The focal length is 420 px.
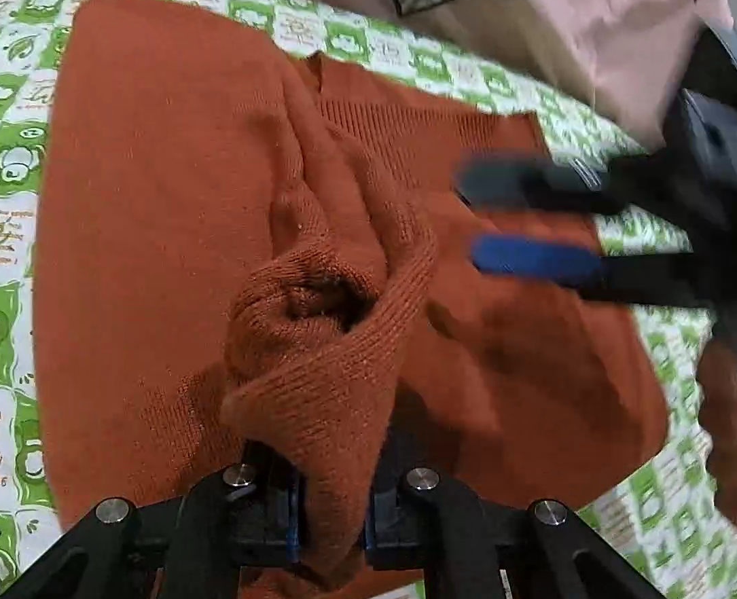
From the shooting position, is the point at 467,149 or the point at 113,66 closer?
the point at 113,66

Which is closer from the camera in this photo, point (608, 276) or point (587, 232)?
point (608, 276)

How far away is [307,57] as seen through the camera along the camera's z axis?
24.2cm

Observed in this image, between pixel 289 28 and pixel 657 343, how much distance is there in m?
0.389

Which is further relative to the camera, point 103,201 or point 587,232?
point 587,232

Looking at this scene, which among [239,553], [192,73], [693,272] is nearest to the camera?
[239,553]

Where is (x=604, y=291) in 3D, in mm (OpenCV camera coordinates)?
(108, -3, 171)

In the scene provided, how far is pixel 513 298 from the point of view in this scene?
0.753 feet

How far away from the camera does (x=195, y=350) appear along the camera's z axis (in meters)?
0.143

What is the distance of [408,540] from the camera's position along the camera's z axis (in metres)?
0.068

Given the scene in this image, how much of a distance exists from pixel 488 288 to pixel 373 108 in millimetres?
127

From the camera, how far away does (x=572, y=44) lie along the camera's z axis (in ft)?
1.207

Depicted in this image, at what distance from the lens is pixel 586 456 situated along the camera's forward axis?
20.6 cm

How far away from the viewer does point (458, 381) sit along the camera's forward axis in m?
0.197

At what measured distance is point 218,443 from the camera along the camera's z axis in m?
0.131

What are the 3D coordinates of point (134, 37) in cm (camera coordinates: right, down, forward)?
(-12.5, -14.4, 17.0)

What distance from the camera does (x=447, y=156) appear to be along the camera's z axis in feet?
0.823

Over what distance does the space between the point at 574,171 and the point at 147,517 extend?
139 millimetres

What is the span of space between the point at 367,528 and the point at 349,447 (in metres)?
0.017

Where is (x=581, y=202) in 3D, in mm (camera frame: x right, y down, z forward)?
(65, -29, 113)

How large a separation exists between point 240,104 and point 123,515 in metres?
0.183

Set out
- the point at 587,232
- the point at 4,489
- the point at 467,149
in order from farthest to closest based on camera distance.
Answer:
the point at 587,232 → the point at 467,149 → the point at 4,489

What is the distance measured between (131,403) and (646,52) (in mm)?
682
